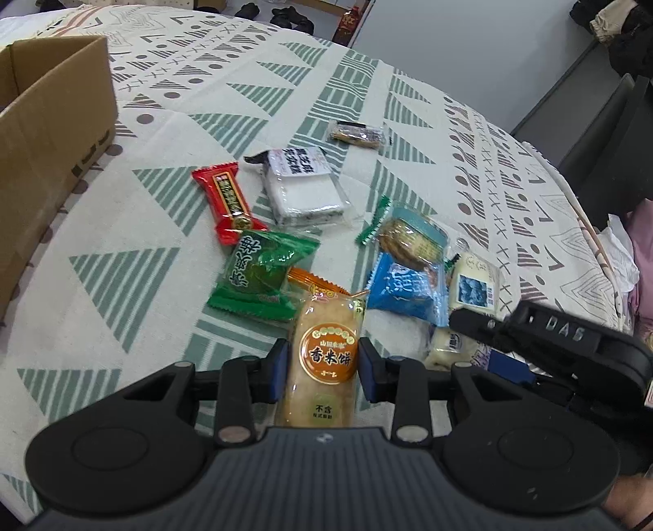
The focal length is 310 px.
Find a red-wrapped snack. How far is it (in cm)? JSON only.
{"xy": [229, 209], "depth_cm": 18.3}
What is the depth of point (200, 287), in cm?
16.7
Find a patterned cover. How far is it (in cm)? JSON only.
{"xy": [109, 306], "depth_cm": 14.1}
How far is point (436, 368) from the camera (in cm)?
17.9
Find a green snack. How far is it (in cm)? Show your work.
Pixel: (261, 259)
Opposite edges: (249, 314), (277, 232)
Size in pixels = sqrt((277 - 249)**2 + (314 - 232)**2) = 87 px
Real size ~ 4.7 cm
Depth = focal length * real size / size in pixels = 310 * 4.7 / 87 = 16.7 cm
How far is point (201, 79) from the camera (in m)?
0.26
